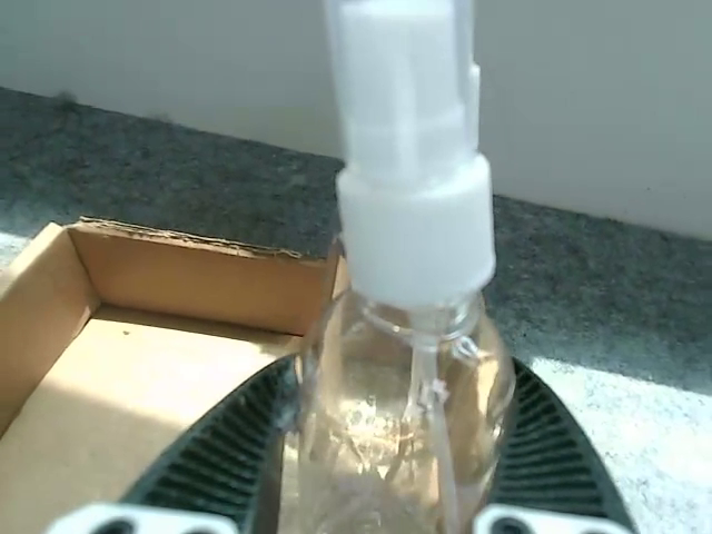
estimated depth of the spot at pixel (69, 233):
7.1 inches
the spot at pixel (500, 70) to the spot at pixel (635, 484) straight line:
7.6 inches
more distant: the spot at pixel (500, 70) or the spot at pixel (42, 518):
the spot at pixel (500, 70)
farther of the spot at pixel (142, 42) and the spot at pixel (635, 484):
the spot at pixel (142, 42)
